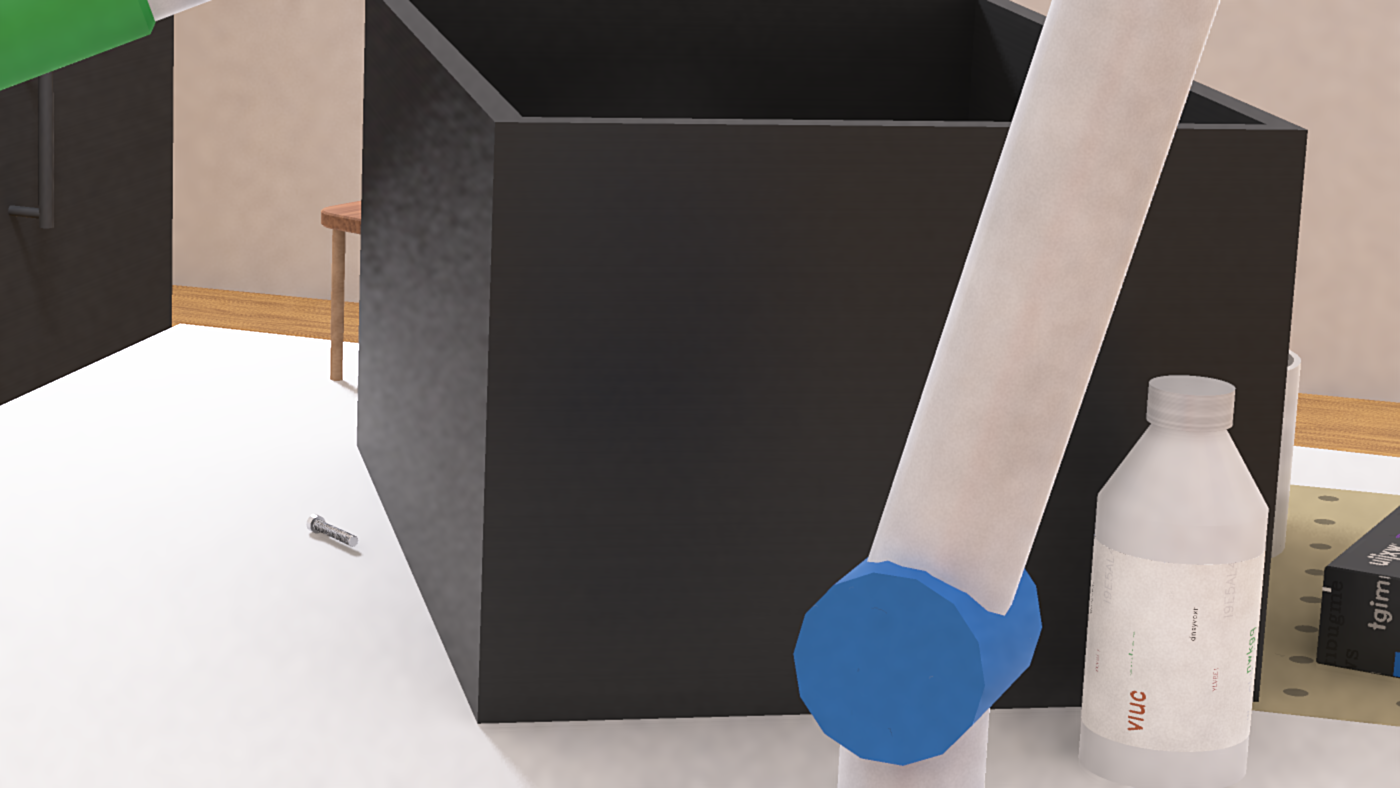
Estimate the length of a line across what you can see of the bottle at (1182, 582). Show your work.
Actual size ≈ 5.9 cm
Endpoints: (1091, 576), (1261, 589)
Size in pixels = √((1261 - 1091)² + (589 - 576)²) = 170 px
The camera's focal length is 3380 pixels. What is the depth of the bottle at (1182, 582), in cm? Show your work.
Distance from the camera = focal length · actual size / size in pixels = 3380 · 5.9 / 170 = 117.3 cm
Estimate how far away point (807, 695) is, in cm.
97.5
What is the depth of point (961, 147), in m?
1.208
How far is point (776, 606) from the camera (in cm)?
123.5
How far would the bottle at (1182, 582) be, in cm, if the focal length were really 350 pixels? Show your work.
Distance from the camera = focal length · actual size / size in pixels = 350 · 5.9 / 170 = 12.1 cm
